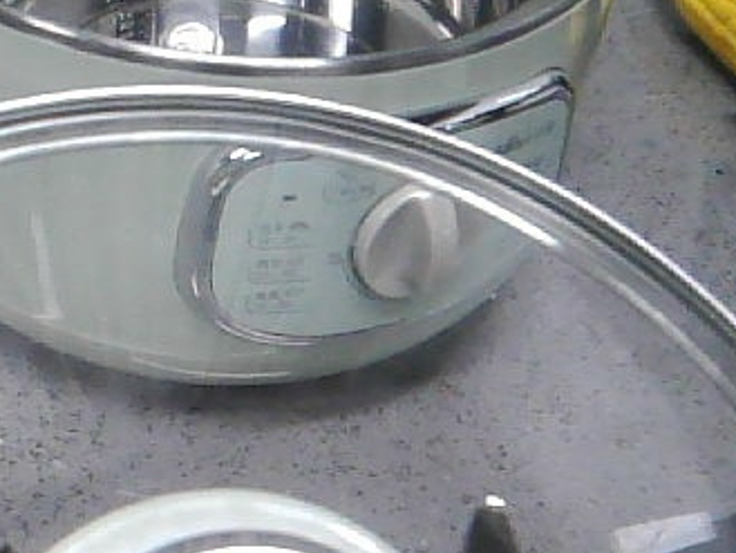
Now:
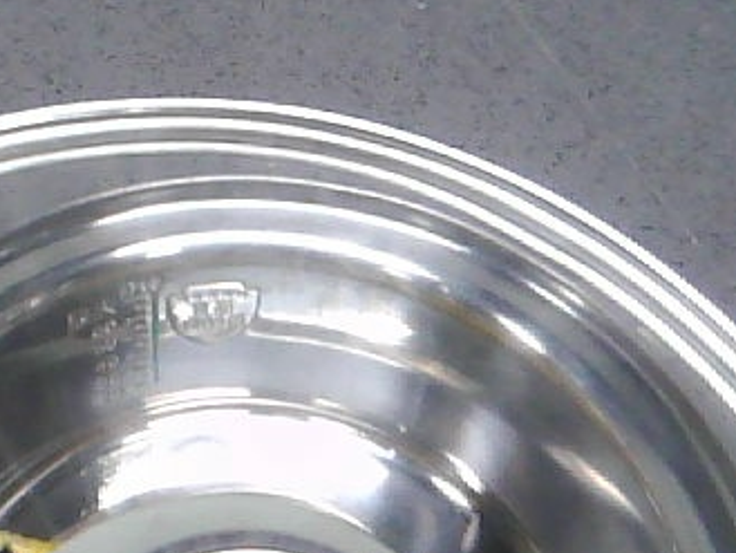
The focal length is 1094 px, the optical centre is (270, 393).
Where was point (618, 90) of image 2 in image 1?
out of view
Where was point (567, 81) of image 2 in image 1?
out of view
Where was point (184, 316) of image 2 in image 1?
out of view
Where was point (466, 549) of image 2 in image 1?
moved
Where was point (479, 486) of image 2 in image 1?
out of view
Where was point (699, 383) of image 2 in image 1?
out of view
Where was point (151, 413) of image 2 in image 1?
out of view
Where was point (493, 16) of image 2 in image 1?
out of view
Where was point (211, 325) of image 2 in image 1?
out of view
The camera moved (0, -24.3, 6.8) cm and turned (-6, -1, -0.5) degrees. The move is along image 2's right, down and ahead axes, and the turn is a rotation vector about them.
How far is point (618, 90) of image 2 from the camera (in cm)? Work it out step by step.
Same point in image 1: out of view, so can't triangulate
Depth by eye: about 55.6 cm
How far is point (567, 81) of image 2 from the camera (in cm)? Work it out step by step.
Same point in image 1: out of view, so can't triangulate
Depth by eye: about 55.8 cm
